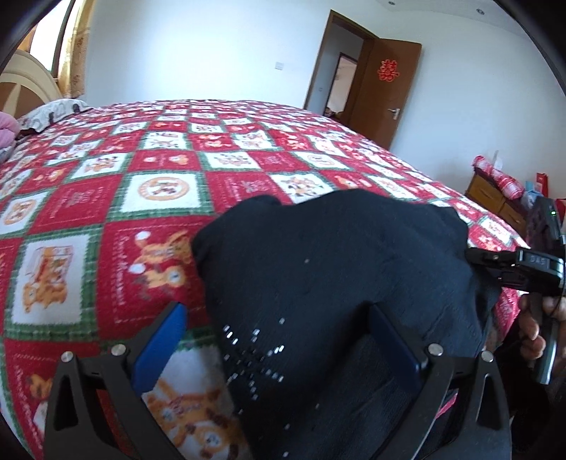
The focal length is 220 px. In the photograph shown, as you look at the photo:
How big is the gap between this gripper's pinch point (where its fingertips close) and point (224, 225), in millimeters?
56

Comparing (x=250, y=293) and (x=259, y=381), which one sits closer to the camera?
(x=259, y=381)

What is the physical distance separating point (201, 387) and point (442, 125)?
266.1 cm

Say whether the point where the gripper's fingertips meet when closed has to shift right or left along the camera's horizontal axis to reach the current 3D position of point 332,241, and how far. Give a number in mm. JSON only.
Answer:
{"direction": "right", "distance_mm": 34}

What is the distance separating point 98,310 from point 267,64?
2.601 meters

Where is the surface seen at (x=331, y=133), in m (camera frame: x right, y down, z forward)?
(0.197, -0.389, 0.695)

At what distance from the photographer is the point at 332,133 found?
0.686 meters

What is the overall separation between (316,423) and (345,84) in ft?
16.621

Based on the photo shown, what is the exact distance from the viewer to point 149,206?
0.163m

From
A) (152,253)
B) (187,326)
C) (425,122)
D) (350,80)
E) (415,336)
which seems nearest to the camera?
(415,336)

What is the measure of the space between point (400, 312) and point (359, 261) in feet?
0.134

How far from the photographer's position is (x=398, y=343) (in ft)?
0.232

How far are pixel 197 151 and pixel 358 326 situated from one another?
31.8 cm

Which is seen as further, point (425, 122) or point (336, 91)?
point (336, 91)

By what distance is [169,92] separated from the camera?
1.592 metres

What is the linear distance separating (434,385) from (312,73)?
2.901m

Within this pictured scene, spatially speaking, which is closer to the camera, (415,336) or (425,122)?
(415,336)

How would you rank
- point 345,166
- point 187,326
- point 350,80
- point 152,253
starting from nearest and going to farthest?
point 187,326 → point 152,253 → point 345,166 → point 350,80

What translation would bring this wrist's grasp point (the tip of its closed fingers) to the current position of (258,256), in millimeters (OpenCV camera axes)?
(-10, -27, -11)

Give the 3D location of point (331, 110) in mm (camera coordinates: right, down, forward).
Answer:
(1199, -2829, 3977)

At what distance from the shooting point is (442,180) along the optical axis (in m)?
1.722

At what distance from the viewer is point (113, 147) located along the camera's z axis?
0.872ft

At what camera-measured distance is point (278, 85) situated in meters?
2.011

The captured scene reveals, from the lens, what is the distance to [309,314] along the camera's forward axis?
103 millimetres

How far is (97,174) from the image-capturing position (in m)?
0.184

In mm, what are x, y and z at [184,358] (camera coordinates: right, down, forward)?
(-46, 58, 89)

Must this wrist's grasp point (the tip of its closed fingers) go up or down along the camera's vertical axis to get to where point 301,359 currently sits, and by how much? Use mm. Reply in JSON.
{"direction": "down", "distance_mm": 21}
